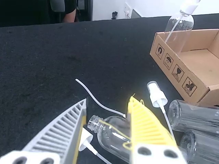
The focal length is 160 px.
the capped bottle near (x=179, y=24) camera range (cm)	28.3
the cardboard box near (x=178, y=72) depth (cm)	27.7
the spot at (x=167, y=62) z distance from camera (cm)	29.9
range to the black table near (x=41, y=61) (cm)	31.7
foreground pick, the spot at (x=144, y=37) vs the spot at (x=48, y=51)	spot at (x=48, y=51)
